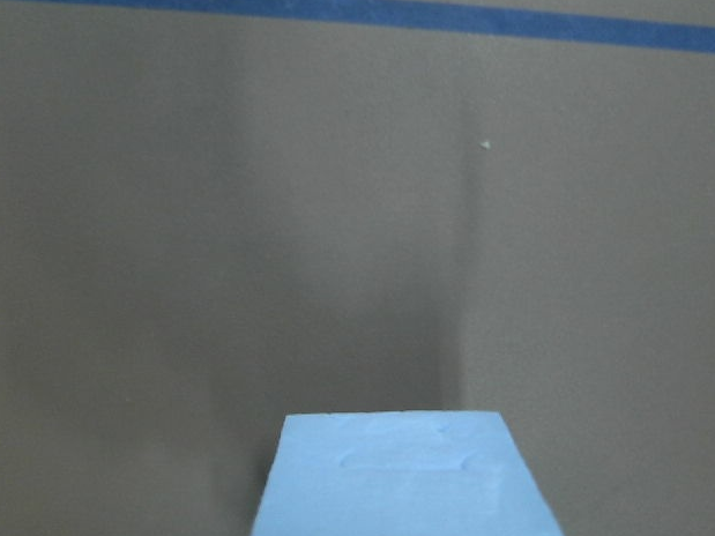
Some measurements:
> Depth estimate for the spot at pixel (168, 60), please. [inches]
7
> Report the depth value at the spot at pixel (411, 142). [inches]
7
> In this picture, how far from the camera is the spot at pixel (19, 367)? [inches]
7
